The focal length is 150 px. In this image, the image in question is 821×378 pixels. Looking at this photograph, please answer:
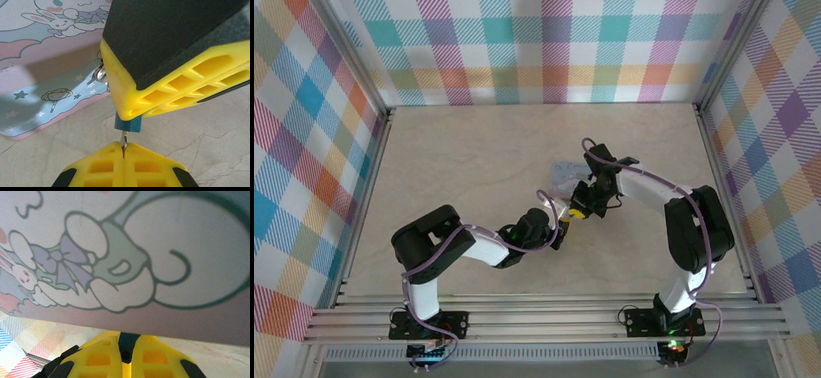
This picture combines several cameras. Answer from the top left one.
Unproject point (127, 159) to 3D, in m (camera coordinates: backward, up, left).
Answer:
(-0.071, -0.030, -0.002)

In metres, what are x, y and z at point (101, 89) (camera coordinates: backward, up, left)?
(-0.136, 0.004, 0.019)

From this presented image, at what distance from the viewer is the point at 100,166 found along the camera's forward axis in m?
0.073

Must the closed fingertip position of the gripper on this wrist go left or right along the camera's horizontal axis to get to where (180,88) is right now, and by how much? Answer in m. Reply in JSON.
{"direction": "right", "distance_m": 0.019}

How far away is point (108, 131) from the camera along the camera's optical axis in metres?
0.134

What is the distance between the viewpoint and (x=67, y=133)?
127 millimetres

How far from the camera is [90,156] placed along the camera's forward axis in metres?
0.074

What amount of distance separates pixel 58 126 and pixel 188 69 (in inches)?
4.64

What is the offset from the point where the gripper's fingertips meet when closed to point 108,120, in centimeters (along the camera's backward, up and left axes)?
(-4.8, 1.1, 1.4)

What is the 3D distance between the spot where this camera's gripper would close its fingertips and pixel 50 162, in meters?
0.060

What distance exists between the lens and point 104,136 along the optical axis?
0.131 meters

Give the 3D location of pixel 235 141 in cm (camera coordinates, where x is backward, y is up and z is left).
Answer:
(-15.4, -4.8, -11.5)

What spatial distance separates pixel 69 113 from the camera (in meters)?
0.134

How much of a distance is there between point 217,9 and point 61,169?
0.414ft

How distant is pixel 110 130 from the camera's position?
0.444 feet

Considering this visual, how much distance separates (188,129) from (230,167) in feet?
0.154

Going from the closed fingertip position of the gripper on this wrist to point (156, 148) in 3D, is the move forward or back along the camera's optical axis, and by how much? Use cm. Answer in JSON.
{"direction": "forward", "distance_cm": 4.1}

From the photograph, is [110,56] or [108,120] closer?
[110,56]

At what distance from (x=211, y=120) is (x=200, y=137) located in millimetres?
28

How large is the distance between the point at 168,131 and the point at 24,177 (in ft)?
0.397

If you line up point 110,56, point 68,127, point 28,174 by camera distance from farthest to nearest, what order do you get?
1. point 68,127
2. point 28,174
3. point 110,56

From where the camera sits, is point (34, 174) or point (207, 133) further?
point (207, 133)

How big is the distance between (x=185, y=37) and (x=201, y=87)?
0.032 m

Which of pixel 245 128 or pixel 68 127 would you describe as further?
pixel 245 128

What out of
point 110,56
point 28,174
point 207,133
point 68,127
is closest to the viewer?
point 110,56

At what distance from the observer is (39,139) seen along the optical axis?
0.394ft

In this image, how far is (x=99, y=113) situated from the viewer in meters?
0.143
